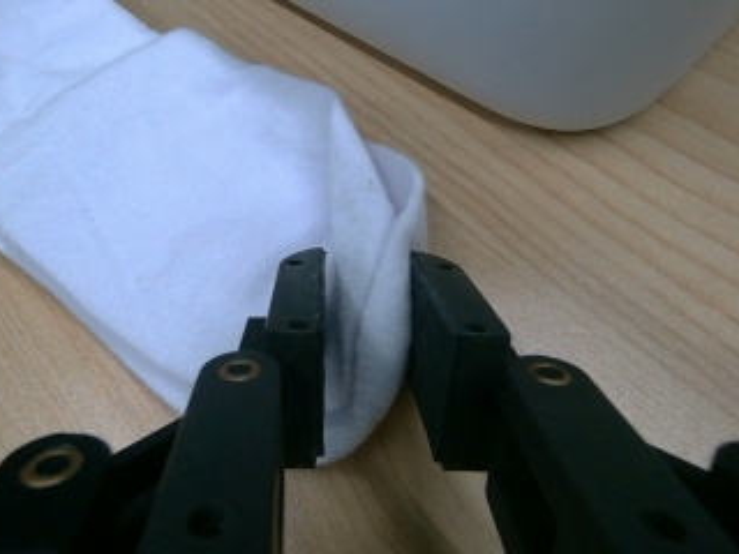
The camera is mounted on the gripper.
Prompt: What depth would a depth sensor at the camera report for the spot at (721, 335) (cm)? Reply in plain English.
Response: I'd estimate 11.5 centimeters.

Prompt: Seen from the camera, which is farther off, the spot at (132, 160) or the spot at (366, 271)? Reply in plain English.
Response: The spot at (132, 160) is more distant.

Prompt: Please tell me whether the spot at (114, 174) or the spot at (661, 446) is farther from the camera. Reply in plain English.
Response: I think the spot at (114, 174).

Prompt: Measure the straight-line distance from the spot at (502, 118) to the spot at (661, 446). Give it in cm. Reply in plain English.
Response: About 9.1 centimeters apart.

